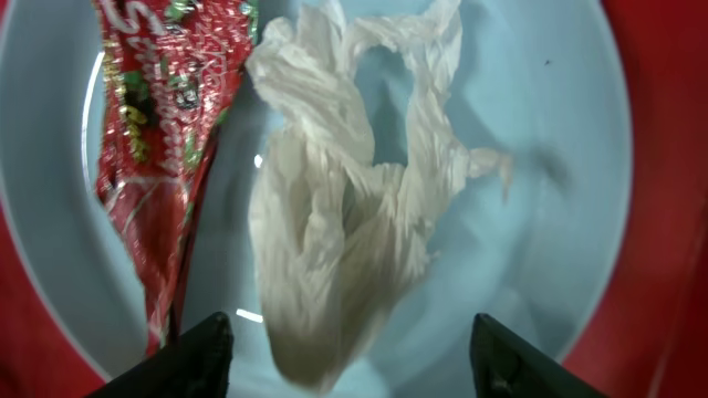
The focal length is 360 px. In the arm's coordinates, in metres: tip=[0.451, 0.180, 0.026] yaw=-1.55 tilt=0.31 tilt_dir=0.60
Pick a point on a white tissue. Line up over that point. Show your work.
White tissue: at (345, 213)
Going straight down, the gripper lands at: (355, 314)
Offset right in the image: about -0.003 m
Offset up in the image: about 0.028 m
Image right, in the arm's axes = (cos(yaw), sin(yaw)) = (cos(-1.55), sin(-1.55)) = (0.021, -1.000)
Image up, in the arm's axes = (-sin(yaw), cos(yaw)) = (1.000, 0.021)
Move = offset right * image right + offset up * image up = -0.003 * (0.021, -1.000) + 0.028 * (1.000, 0.021) = (0.028, 0.004) m
Goal = tip + move = (0.451, 0.180) + (0.028, 0.004) = (0.479, 0.184) m
Distance to move = sqrt(0.028^2 + 0.004^2) = 0.028 m
Lined up already (within 0.02 m)? 0.028 >= 0.02, so no
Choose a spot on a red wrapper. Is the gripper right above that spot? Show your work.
Red wrapper: at (178, 42)
Going straight down, the gripper lands at: (355, 314)
Offset right in the image: about -0.056 m
Offset up in the image: about 0.078 m
Image right, in the arm's axes = (cos(yaw), sin(yaw)) = (cos(-1.55), sin(-1.55)) = (0.021, -1.000)
Image up, in the arm's axes = (-sin(yaw), cos(yaw)) = (1.000, 0.021)
Move = offset right * image right + offset up * image up = -0.056 * (0.021, -1.000) + 0.078 * (1.000, 0.021) = (0.077, 0.058) m
Goal = tip + move = (0.451, 0.180) + (0.077, 0.058) = (0.528, 0.238) m
Distance to move = sqrt(0.077^2 + 0.058^2) = 0.096 m
Lined up (within 0.02 m)? 0.096 >= 0.02, so no
